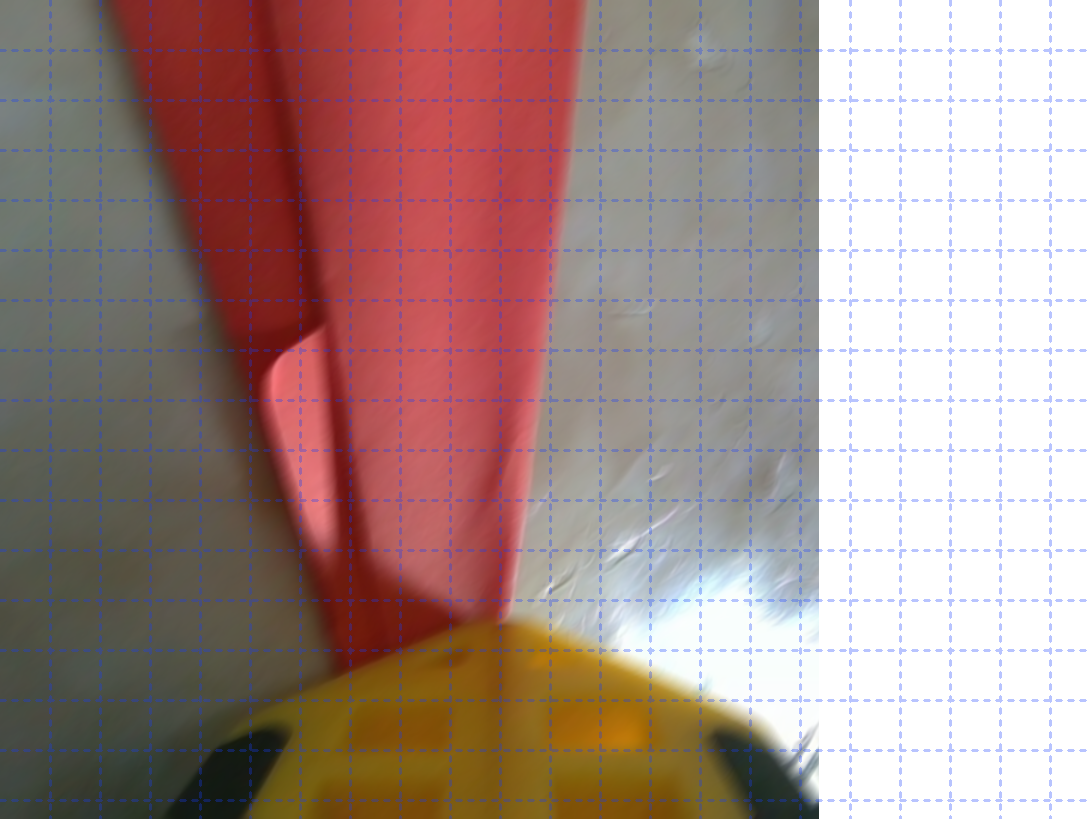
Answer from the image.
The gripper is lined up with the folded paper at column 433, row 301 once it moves one centimetre left and five centimetres up.
